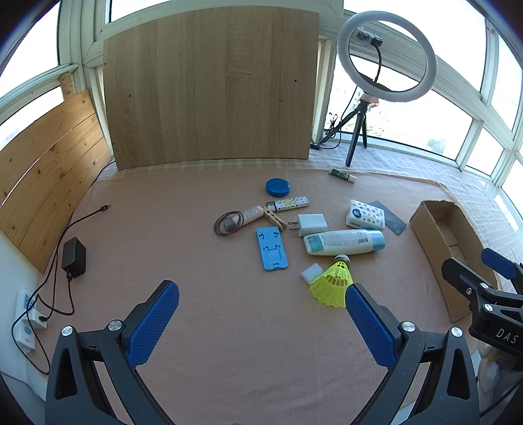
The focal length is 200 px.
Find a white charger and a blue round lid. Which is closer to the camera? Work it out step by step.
White charger: at (309, 223), depth ~ 32.9 cm
Blue round lid: at (278, 188), depth ~ 40.4 cm
Comparison: 32.9 < 40.4
Answer: white charger
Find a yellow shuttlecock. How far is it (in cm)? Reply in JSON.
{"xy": [329, 286], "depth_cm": 24.7}
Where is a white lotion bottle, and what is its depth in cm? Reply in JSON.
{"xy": [358, 241], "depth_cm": 30.1}
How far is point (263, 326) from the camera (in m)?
0.238
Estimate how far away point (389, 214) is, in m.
0.385
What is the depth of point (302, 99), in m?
0.411
